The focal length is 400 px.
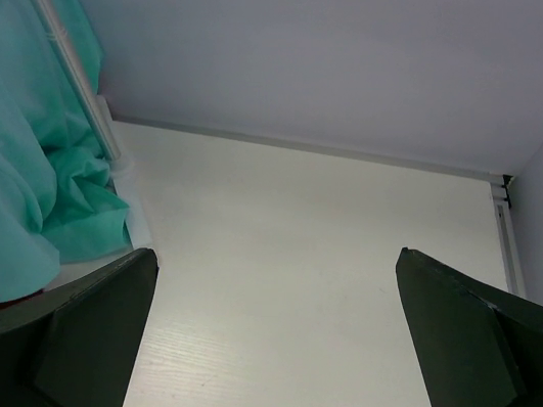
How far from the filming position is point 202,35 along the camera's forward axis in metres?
0.607

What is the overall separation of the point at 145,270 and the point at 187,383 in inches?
15.57

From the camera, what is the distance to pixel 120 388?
11.7 cm

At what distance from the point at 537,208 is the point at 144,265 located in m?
0.654

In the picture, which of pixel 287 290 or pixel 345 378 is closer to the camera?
pixel 345 378

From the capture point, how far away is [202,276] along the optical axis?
22.19 inches

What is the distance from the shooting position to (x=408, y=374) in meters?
0.491

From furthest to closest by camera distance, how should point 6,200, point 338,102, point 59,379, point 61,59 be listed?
point 338,102 > point 61,59 > point 6,200 > point 59,379

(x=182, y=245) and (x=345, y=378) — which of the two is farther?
(x=182, y=245)

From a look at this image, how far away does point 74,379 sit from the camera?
0.301ft

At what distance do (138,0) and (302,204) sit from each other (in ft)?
1.274

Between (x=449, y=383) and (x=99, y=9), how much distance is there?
26.86 inches

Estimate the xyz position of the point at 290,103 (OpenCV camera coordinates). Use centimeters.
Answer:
(3.3, -16.7, 67.4)

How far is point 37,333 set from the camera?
0.258ft

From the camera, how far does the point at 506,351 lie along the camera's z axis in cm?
7.6

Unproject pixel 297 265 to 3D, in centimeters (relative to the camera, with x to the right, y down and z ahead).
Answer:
(3.7, 8.8, 57.8)

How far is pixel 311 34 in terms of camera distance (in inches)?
22.51

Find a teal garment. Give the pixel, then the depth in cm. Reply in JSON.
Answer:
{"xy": [12, 162], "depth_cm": 39.4}
